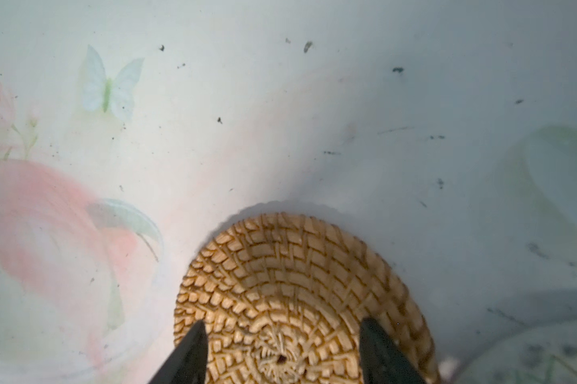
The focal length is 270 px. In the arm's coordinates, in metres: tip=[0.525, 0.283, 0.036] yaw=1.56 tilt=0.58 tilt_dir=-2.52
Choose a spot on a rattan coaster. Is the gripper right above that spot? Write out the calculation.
Rattan coaster: at (296, 285)
Where the gripper would land: (287, 318)
Offset right in the picture: about 0.003 m
Offset up in the picture: about 0.012 m
Picture right, in the arm's axes = (cos(yaw), sin(yaw)) = (cos(1.56), sin(1.56)) = (0.011, 1.000)
Picture up, in the arm's axes = (-sin(yaw), cos(yaw)) = (-1.000, 0.011)
Move = offset right * picture right + offset up * picture up = 0.003 * (0.011, 1.000) + 0.012 * (-1.000, 0.011) = (-0.012, 0.003) m
Goal = tip + move = (0.525, 0.283) + (-0.012, 0.003) = (0.513, 0.286) m
Length of the move = sqrt((-0.012)^2 + 0.003^2) = 0.012 m
Lined up (within 0.02 m)? 0.012 < 0.02, so yes
